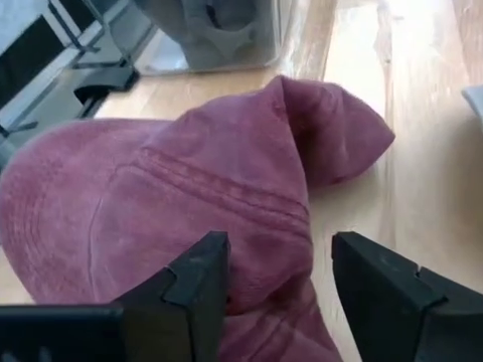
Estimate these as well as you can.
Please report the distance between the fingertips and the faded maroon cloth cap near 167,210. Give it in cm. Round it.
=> 4 centimetres.
